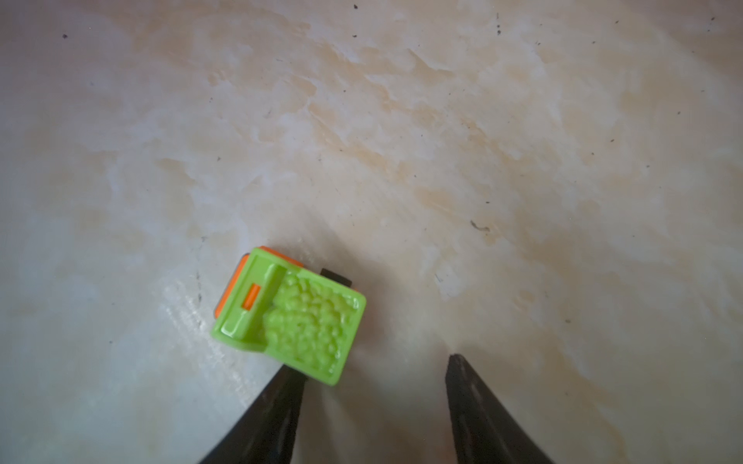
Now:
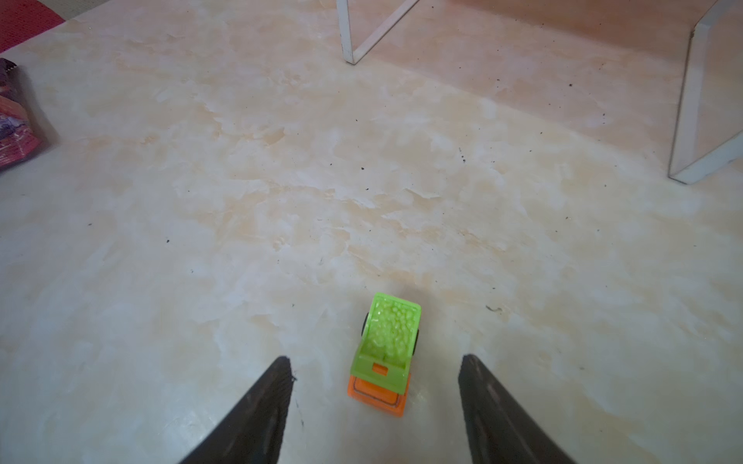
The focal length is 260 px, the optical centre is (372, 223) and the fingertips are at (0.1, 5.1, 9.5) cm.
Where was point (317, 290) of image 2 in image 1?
[255, 149]
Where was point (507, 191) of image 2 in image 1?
[545, 86]
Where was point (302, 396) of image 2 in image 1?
[206, 267]
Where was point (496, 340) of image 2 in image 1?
[471, 264]
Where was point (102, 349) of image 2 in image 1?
out of view
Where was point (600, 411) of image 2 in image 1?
[573, 373]
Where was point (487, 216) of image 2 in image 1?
[507, 112]
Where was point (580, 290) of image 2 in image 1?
[598, 232]
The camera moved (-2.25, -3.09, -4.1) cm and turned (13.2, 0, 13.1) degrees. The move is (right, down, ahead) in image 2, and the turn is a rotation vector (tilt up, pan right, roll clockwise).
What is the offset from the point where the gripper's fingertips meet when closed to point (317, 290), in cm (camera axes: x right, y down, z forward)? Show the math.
Match in image 1: (255, 149)
Lens distortion: small
With the camera's turn undone = (255, 149) rotated by (-13.2, 0, -13.1) degrees = (251, 238)
Shift in x = 251 - 317 = -66 px
Pixels from centre = 251 - 372 = -121 px
Depth = (focal length · move right - pixels from centre · move ahead) / shift = (260 · (-2.25) - (-121) · (-4.1)) / (-66) = (-585 - 496.1) / (-66) = -1081.1 / (-66) = 16.4 cm
Right of the camera ≈ -3.5 cm
Down from the camera ≈ 4.0 cm
Offset = (right, down, depth) - fingertips = (-3.5, 4.0, 16.4) - (0.1, 5.1, 9.5) = (-3.6, -1.1, 6.9) cm
Between the fingers? no
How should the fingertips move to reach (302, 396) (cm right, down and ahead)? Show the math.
Match in image 1: (206, 267)
Lens distortion: small
With the camera's turn undone = (206, 267) rotated by (-13.2, 0, -13.1) degrees = (214, 373)
Shift in x = 214 - 302 = -88 px
Pixels from centre = 214 - 372 = -158 px
Depth = (focal length · move right - pixels from centre · move ahead) / shift = (260 · (-2.25) - (-158) · (-4.1)) / (-88) = (-585 - 647.8) / (-88) = -1232.8 / (-88) = 14.0 cm
Right of the camera ≈ -3.8 cm
Down from the camera ≈ 8.7 cm
Offset = (right, down, depth) - fingertips = (-3.8, 8.7, 14.0) - (0.1, 5.1, 9.5) = (-3.9, 3.6, 4.5) cm
Between the fingers? no
